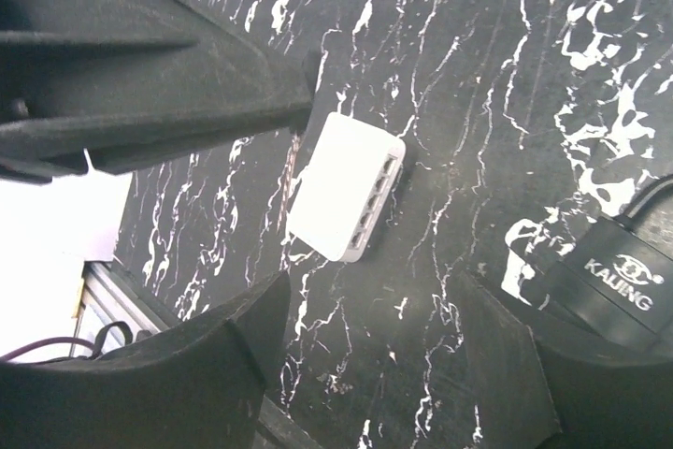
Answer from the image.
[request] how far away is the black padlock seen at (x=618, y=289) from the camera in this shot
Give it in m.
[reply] 0.188
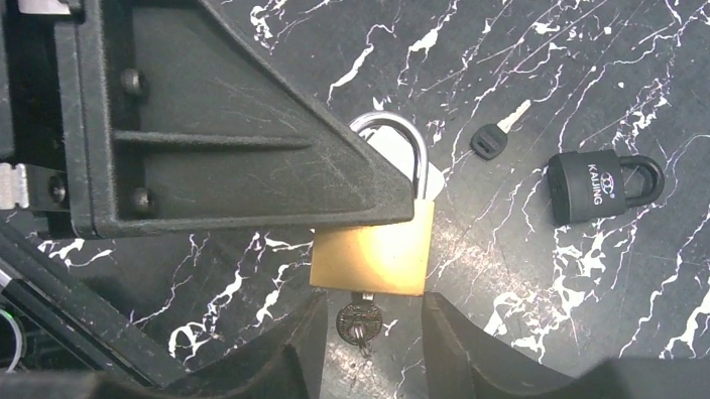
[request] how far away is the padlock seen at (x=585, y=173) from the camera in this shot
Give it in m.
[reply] 0.337
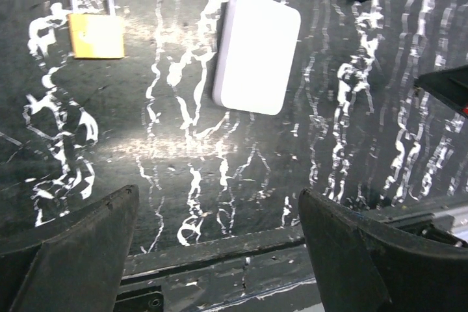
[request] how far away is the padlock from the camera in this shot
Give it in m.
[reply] 0.215
